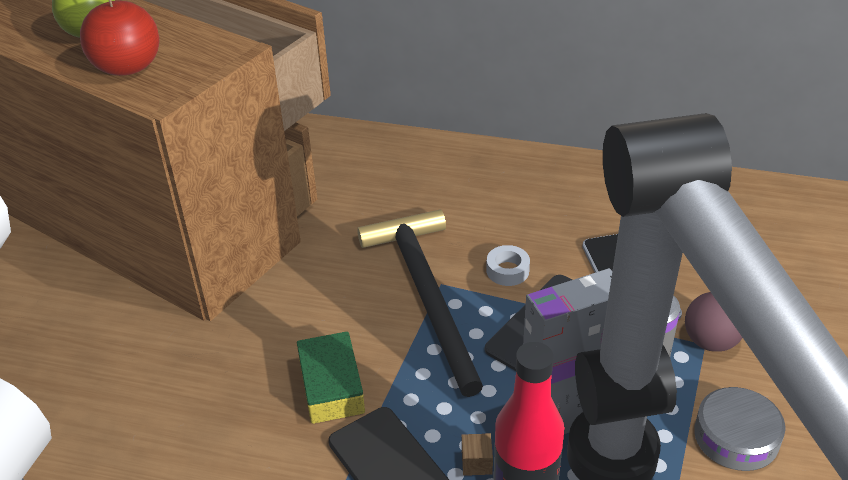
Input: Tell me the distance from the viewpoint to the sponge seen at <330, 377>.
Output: ~1.033 metres
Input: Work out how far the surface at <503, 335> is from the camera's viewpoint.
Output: ~1.109 metres
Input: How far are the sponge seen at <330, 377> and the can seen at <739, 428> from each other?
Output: ~0.420 metres
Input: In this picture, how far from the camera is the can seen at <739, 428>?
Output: ~0.972 metres
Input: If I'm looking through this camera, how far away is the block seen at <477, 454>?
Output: ~0.964 metres
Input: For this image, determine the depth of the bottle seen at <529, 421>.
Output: ~0.820 metres
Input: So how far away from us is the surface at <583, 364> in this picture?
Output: ~0.904 metres
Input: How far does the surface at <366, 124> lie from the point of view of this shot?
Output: ~1.441 metres
